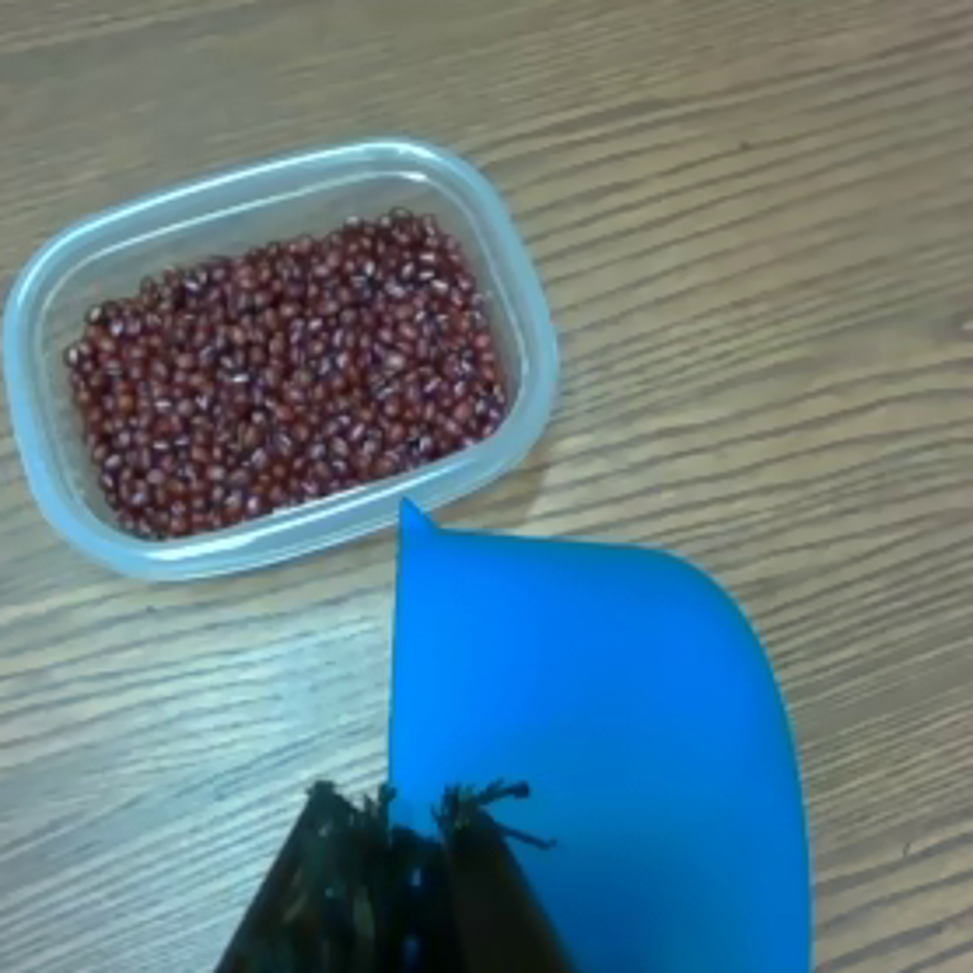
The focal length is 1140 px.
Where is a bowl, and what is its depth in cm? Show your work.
Pixel: (292, 194)
Edges: (18, 437), (538, 281)
Span in the image = sqrt((538 - 18)^2 + (437 - 281)^2) = 543 px
Actual span ≈ 16.0 cm
Distance = focal length * actual span / span in the image = 1140 * 16.0 / 543 = 33.6 cm
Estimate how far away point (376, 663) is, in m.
0.39
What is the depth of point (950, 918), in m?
0.37
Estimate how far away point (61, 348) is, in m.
0.36
